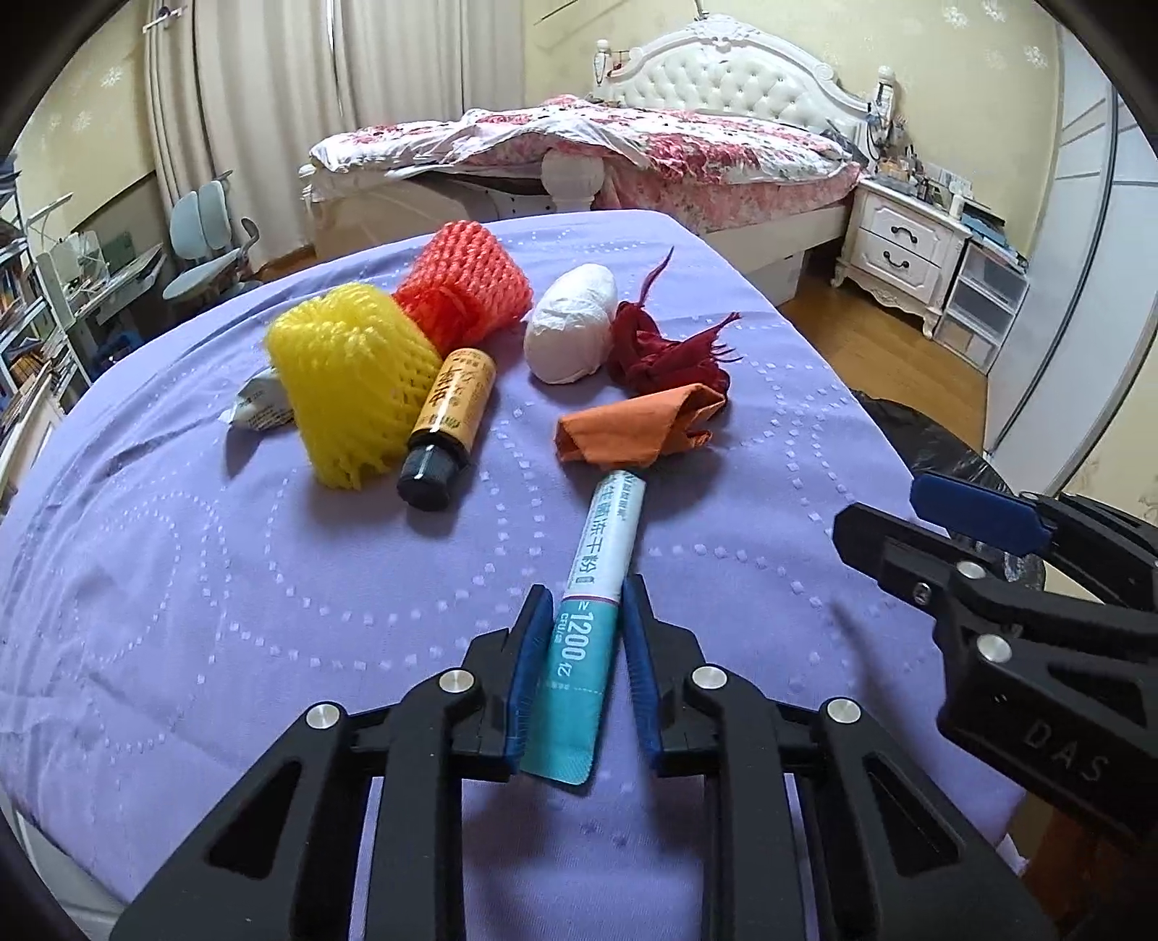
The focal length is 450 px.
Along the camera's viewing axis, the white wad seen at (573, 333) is 6.9in out.
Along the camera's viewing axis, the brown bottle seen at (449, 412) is 6.1in out.
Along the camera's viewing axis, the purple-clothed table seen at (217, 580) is 5.1in out.
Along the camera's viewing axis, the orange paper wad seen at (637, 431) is 5.6in out.
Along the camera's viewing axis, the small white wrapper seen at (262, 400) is 7.0in out.
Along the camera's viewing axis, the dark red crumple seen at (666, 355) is 6.6in out.
